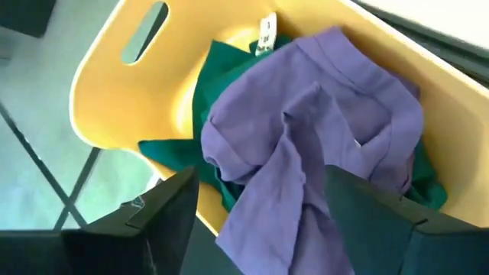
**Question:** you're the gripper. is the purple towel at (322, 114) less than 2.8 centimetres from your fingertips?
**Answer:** No.

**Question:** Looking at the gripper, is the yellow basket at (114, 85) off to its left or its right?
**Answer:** left

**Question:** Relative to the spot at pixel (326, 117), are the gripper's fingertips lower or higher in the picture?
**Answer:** Lower.

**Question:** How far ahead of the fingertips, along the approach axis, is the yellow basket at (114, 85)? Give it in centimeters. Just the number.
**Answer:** 12.5

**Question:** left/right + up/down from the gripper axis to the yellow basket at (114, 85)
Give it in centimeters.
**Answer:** left 12.5 / up 2.3

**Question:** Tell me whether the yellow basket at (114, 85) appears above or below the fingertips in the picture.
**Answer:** Above.

